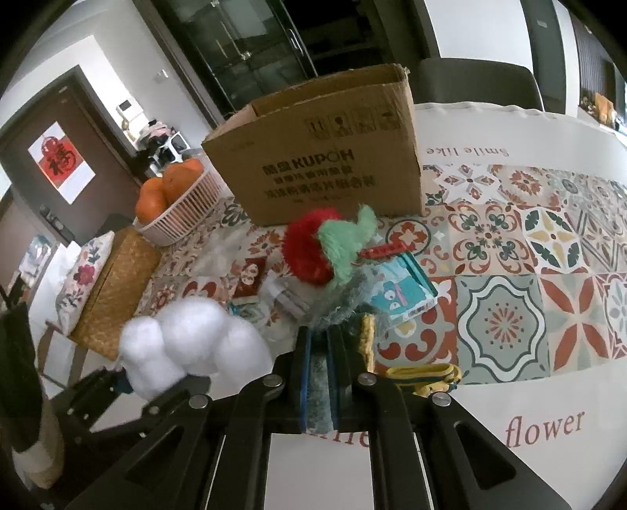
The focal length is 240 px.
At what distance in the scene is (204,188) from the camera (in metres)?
0.41

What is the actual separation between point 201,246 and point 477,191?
43.2 centimetres

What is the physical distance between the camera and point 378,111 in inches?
6.50

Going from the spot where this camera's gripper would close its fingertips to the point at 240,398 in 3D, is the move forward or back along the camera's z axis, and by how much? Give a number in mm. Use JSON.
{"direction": "back", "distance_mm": 63}

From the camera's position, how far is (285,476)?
0.487 feet

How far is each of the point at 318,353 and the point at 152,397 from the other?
0.374ft

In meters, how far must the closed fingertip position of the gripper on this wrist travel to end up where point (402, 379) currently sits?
0.07

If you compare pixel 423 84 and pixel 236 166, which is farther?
pixel 423 84

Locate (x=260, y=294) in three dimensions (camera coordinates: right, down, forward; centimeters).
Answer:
(-6.5, 2.8, 27.2)

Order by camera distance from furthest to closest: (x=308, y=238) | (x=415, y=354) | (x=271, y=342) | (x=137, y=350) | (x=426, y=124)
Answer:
(x=426, y=124) > (x=271, y=342) > (x=308, y=238) > (x=415, y=354) > (x=137, y=350)

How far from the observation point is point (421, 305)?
0.18m

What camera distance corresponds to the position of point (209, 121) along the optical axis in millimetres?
1393

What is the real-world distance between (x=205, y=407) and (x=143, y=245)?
0.47 m

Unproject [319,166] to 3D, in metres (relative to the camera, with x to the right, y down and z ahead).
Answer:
(0.003, -0.107, 0.234)

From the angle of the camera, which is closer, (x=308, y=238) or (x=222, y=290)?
(x=308, y=238)

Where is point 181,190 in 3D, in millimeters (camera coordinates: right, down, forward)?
(-248, -146, 374)

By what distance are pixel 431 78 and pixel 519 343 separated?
624mm

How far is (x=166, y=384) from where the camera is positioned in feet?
0.38

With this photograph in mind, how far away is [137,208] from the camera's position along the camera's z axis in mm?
361

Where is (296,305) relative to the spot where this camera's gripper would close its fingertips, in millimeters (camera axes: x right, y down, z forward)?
(-22, -1, 114)

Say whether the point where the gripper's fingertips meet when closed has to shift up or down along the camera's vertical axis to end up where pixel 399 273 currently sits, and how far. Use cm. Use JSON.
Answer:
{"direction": "up", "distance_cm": 3.4}

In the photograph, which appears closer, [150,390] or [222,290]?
[150,390]

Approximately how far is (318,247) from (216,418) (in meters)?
0.16

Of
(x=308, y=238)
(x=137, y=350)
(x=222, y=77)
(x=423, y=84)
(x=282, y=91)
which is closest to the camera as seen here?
(x=137, y=350)

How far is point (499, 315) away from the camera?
0.534ft

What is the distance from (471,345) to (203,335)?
0.20m

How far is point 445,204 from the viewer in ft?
0.82
